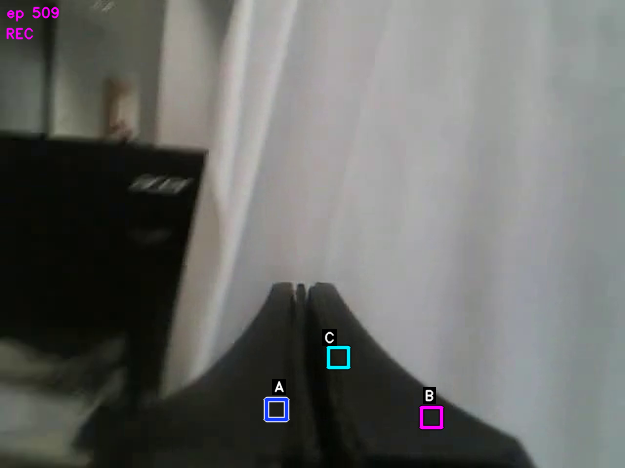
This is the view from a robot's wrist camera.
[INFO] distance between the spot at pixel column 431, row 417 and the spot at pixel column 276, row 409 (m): 0.020
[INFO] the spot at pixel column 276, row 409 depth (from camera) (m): 0.064
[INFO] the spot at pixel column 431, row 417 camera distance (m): 0.063
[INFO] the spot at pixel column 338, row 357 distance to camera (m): 0.081
